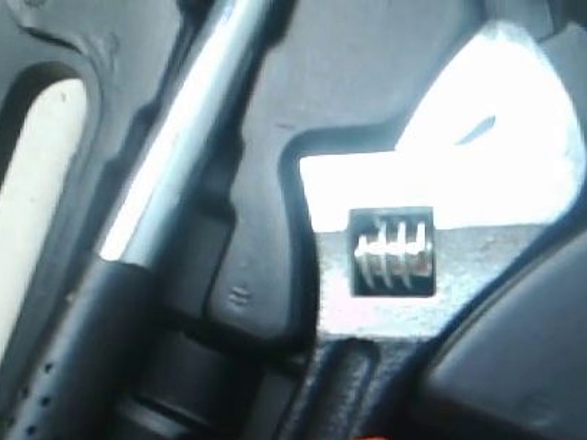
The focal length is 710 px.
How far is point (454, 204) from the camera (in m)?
0.124
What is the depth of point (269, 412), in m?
0.150
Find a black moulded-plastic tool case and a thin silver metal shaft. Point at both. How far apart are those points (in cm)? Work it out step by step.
Black moulded-plastic tool case: pixel (538, 416), depth ~ 11.6 cm
Thin silver metal shaft: pixel (142, 218), depth ~ 13.5 cm
Difference in the image plane ~ 7.8 cm
Depth difference = 13.5 - 11.6 = 1.9 cm
Total distance = sqrt(difference in the image plane**2 + depth difference**2) = sqrt(7.8**2 + 1.9**2) = 8.0 cm
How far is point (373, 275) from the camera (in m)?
0.128
